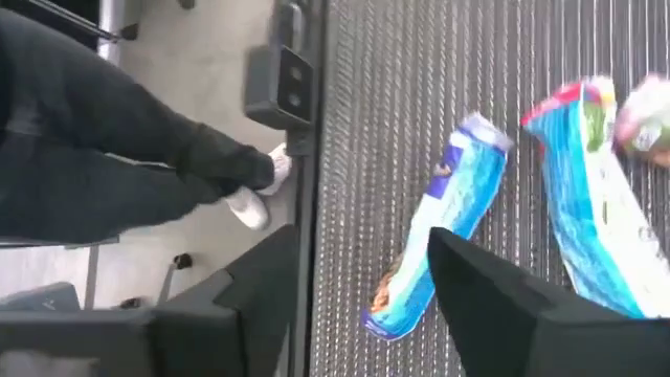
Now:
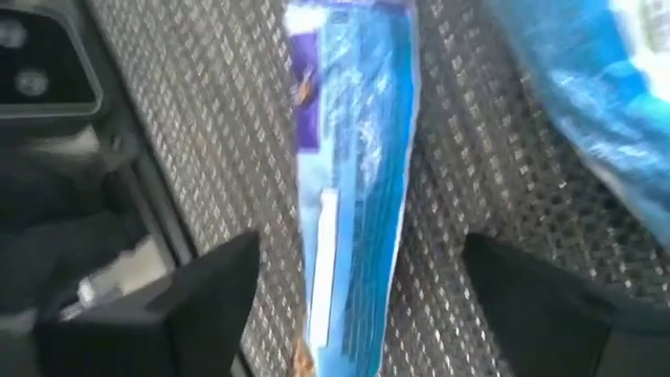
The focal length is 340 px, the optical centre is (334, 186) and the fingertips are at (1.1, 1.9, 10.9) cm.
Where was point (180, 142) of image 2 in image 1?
[338, 161]
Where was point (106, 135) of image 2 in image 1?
[294, 136]
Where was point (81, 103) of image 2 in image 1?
[304, 120]
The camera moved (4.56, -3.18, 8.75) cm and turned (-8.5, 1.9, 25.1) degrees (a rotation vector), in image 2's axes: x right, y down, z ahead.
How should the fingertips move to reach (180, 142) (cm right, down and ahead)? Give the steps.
Same point in image 1: (338, 161)
Lens distortion: small
Without the rotation = (338, 161) rotated by (8.5, -1.9, -25.1) degrees = (305, 114)
Shift in x = 305 - 180 = 125 px
Pixels from centre = 305 - 334 = -29 px
Depth = (focal length * move right - pixels from centre * move ahead) / shift = (340 * 4.56 - (-29) * 8.75) / 125 = (1550.4 - (-253.75)) / 125 = 1804.15 / 125 = 14.4 cm
Right of the camera = (x - centre x) * depth / focal length = (180 - 334) * 14.4 / 340 = -6.5 cm
Down from the camera = (y - centre y) * depth / focal length = (142 - 186) * 14.4 / 340 = -1.9 cm
Offset = (right, down, depth) - fingertips = (-6.5, -1.9, 14.4) - (1.1, 1.9, 10.9) = (-7.6, -3.8, 3.5) cm
Would the fingertips close on that exact spot? no
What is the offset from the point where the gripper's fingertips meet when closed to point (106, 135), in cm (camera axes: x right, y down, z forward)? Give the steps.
Same point in image 1: (294, 136)
Lens distortion: small
Without the rotation = (294, 136) rotated by (8.5, -1.9, -25.1) degrees = (252, 109)
Shift in x = 252 - 106 = 146 px
Pixels from centre = 252 - 334 = -82 px
Depth = (focal length * move right - pixels from centre * move ahead) / shift = (340 * 4.56 - (-82) * 8.75) / 146 = (1550.4 - (-717.5)) / 146 = 2267.9 / 146 = 15.5 cm
Right of the camera = (x - centre x) * depth / focal length = (106 - 334) * 15.5 / 340 = -10.4 cm
Down from the camera = (y - centre y) * depth / focal length = (135 - 186) * 15.5 / 340 = -2.3 cm
Offset = (right, down, depth) - fingertips = (-10.4, -2.3, 15.5) - (1.1, 1.9, 10.9) = (-11.5, -4.2, 4.6) cm
Would the fingertips close on that exact spot? no
